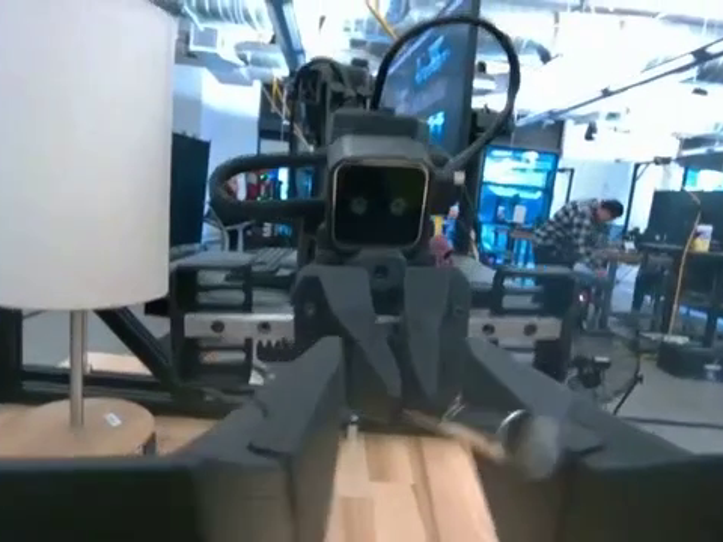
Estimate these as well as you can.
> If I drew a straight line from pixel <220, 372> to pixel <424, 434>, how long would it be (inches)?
16.8 inches
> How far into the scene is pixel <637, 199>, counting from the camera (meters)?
4.379 meters
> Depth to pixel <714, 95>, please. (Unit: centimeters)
415.6 centimeters
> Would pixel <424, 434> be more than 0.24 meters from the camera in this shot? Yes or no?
yes
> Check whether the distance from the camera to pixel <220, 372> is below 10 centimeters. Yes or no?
no
